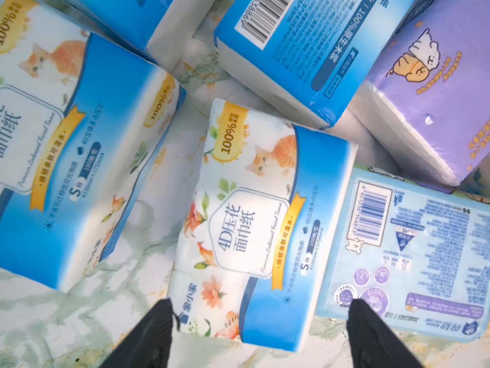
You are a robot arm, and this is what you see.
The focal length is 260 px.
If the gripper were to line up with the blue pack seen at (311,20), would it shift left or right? Right
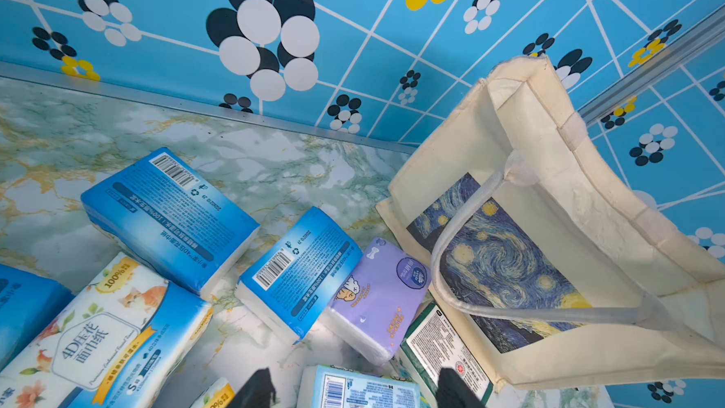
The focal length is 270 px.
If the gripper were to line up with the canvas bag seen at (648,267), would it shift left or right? Right
